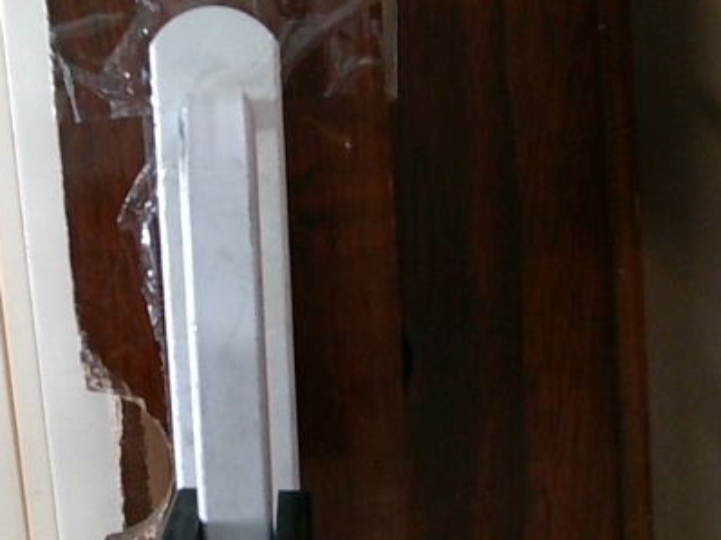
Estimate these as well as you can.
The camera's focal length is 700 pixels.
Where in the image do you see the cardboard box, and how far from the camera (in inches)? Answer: Not visible.
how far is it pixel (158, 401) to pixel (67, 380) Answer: 4.7 in.
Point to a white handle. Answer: (228, 277)
